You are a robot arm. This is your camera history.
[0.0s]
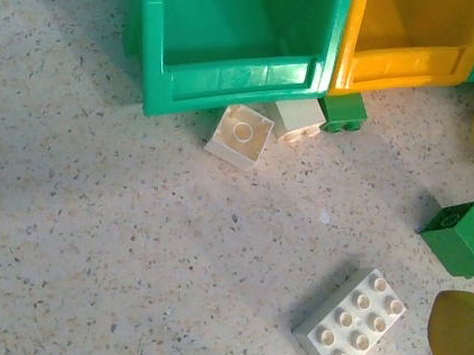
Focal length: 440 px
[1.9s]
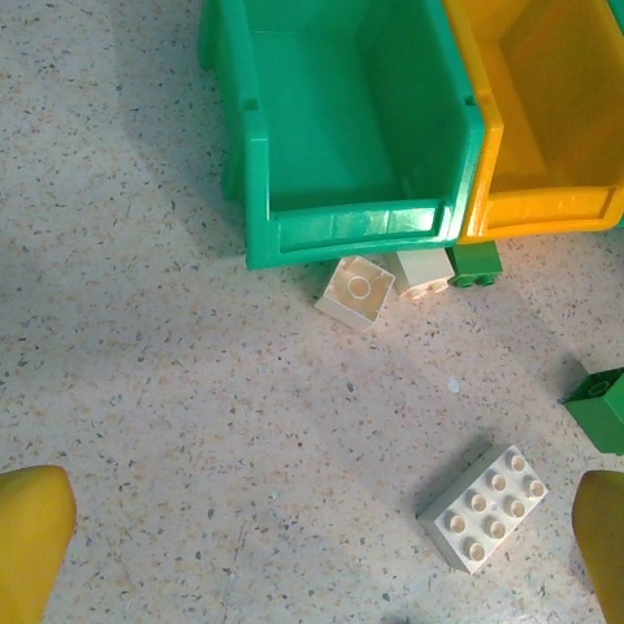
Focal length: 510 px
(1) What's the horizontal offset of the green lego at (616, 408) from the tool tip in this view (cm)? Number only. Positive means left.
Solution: -16.6
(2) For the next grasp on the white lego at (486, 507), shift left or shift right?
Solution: right
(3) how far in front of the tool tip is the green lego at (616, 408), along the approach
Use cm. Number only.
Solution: 16.2
